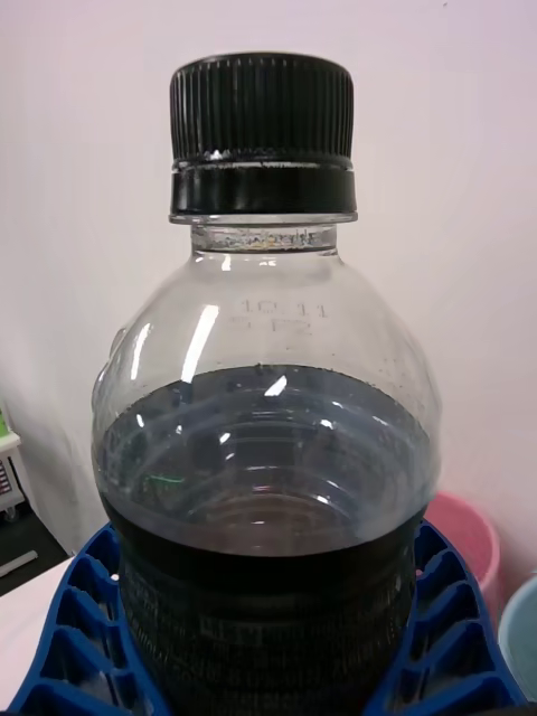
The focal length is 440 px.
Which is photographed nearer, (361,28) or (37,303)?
(361,28)

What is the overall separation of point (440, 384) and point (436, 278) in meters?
0.089

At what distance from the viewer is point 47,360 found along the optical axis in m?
1.223

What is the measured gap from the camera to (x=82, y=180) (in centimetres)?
76.2

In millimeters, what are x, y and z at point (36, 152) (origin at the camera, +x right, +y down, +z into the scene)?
(-454, -417, 867)

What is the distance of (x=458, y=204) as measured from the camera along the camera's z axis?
1.042 ft

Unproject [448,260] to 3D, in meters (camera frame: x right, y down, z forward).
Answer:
(0.141, -0.078, 0.335)

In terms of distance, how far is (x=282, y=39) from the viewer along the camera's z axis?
383mm

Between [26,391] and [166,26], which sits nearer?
[166,26]

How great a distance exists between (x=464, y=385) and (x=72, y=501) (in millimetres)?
1521

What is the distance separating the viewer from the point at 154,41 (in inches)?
20.18

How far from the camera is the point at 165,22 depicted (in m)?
0.489

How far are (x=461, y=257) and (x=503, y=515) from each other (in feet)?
0.698

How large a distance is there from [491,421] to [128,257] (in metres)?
0.604

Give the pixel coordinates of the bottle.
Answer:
(263, 448)

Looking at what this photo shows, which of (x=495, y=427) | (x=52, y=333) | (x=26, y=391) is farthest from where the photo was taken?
(x=26, y=391)

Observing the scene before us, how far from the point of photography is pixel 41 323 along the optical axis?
116.3 centimetres

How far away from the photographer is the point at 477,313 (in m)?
0.329
